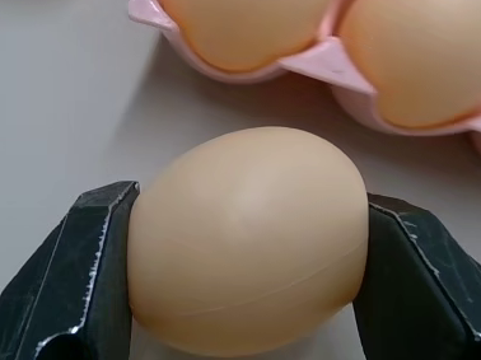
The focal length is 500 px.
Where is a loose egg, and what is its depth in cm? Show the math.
Location: (250, 238)
Edge pixels: (129, 242), (367, 242)
Span in pixels = 367 − 129 = 238 px
Physical span ≈ 3.9 cm
Distance = focal length × physical span / span in pixels = 500 × 3.9 / 238 = 8.2 cm
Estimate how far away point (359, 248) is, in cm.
8.2
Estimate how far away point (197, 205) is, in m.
0.078
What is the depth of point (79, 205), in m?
0.083
